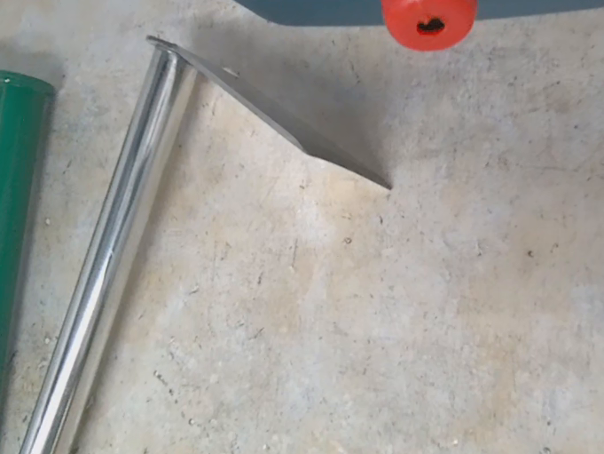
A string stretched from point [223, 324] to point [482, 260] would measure 5.2 inches.
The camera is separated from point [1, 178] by 14.7 inches.
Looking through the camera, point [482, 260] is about 9.0 inches away.
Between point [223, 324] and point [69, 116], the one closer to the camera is point [223, 324].
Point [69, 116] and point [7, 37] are 3.5 inches apart.
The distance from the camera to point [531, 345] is 8.4 inches.
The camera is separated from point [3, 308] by 14.7 inches.
